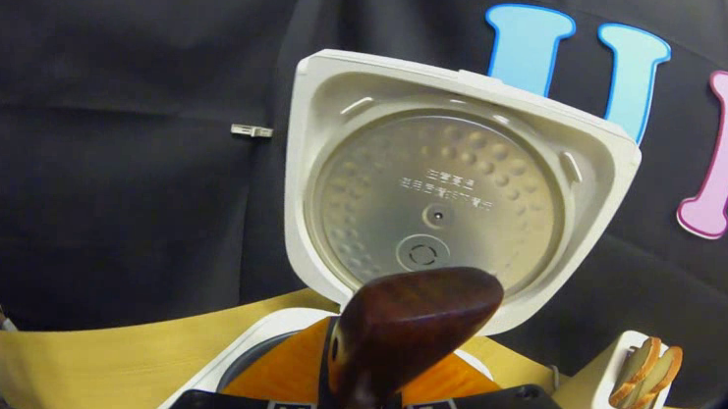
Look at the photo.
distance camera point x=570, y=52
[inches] The depth is 14.5 inches.
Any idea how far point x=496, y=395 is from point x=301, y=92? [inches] The distance is about 8.5 inches.
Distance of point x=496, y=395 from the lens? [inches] Roughly 2.7 inches.
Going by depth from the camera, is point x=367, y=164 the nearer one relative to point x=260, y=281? Yep
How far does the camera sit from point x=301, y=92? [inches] Roughly 7.8 inches from the viewpoint.
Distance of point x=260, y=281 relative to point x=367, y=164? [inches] It's about 30.6 inches.
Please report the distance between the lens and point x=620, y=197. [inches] Estimated at 6.1 inches.
